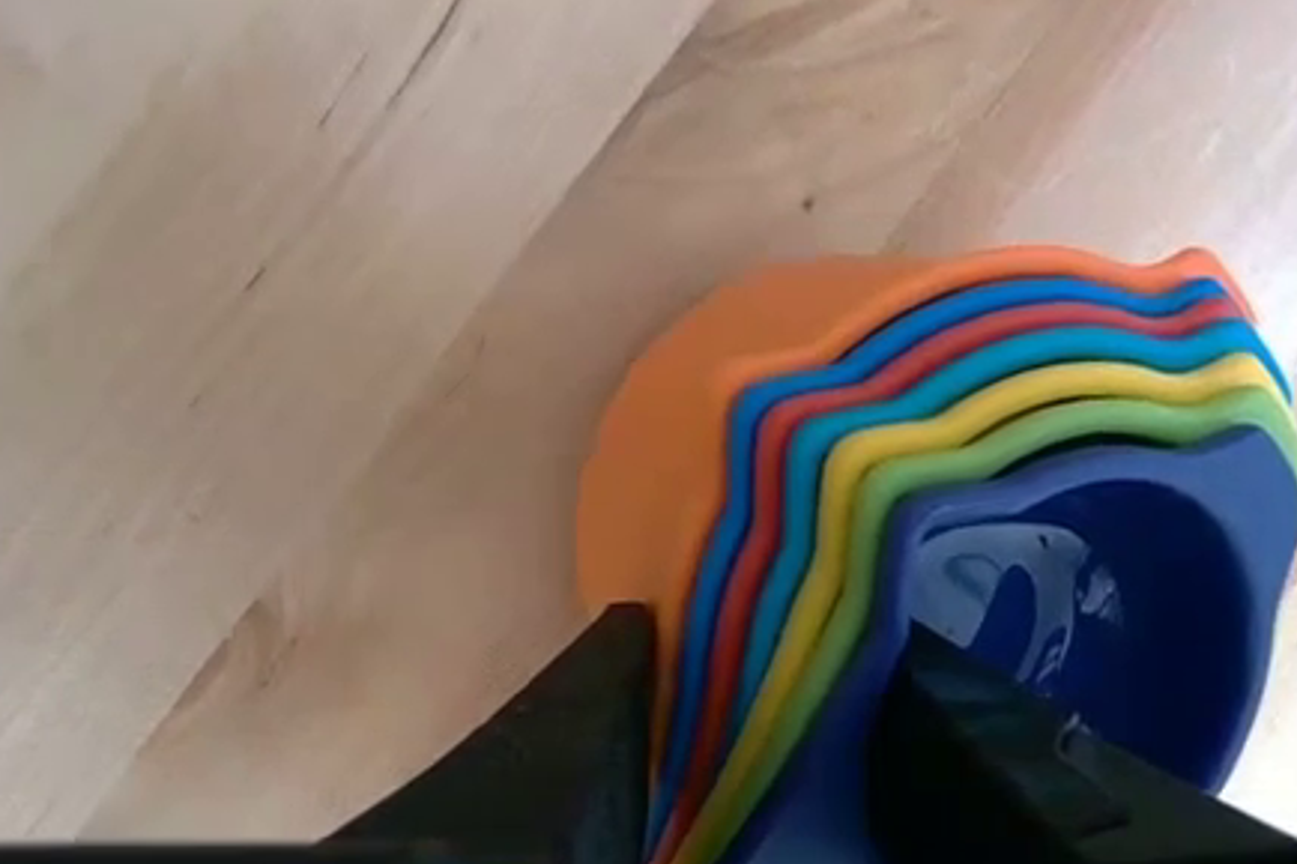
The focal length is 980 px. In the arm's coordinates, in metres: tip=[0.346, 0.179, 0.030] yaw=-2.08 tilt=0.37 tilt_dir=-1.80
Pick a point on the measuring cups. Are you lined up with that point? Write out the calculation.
Measuring cups: pixel (972, 497)
Spot straight below the gripper: (627, 519)
Gap right in the picture ≈ 0.008 m
Gap up in the picture ≈ 0.022 m
Picture right, in the arm's axes = (cos(yaw), sin(yaw)) = (cos(-2.08), sin(-2.08)) = (-0.487, -0.873)
Picture up, in the arm's axes = (-sin(yaw), cos(yaw)) = (0.873, -0.487)
Move = gap right × picture right + gap up × picture up = 0.008 × (-0.487, -0.873) + 0.022 × (0.873, -0.487) = (0.015, -0.018) m
Target = tip + move = (0.346, 0.179) + (0.015, -0.018) = (0.361, 0.161) m
Distance to move = √(0.015² + (-0.018)²) = 0.023 m
Lined up (within 0.02 m)? 0.023 ≥ 0.02, so no
